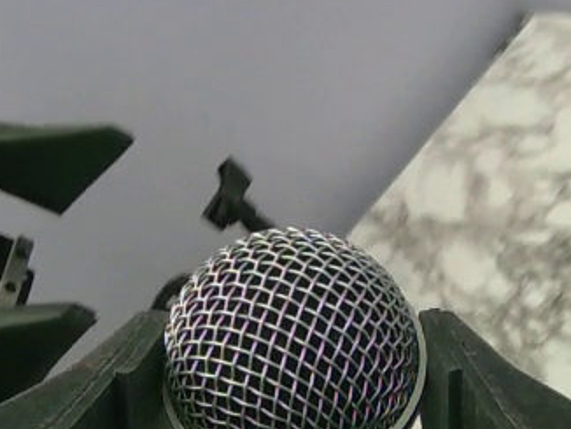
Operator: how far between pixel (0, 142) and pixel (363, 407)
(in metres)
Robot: 0.252 m
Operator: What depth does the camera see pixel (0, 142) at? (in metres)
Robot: 0.318 m
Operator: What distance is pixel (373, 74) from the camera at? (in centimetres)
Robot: 89.8 cm
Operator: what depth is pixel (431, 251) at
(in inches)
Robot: 30.8 in
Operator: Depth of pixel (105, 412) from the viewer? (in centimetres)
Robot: 9.6 cm
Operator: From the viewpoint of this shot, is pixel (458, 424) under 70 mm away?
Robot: no
